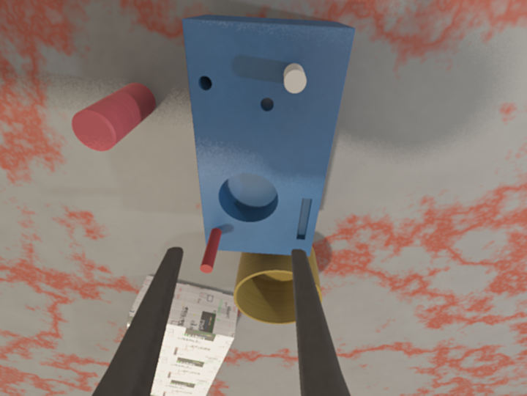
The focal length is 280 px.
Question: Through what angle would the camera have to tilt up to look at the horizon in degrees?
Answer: roughly 55°

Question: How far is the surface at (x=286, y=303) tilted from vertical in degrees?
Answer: roughly 1°

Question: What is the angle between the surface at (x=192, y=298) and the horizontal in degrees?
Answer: roughly 90°

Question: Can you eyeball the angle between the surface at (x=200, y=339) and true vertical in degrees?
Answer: roughly 90°

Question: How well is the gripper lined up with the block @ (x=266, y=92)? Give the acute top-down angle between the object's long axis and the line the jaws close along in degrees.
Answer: roughly 89°

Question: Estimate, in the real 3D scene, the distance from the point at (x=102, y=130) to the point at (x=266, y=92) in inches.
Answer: roughly 4 inches

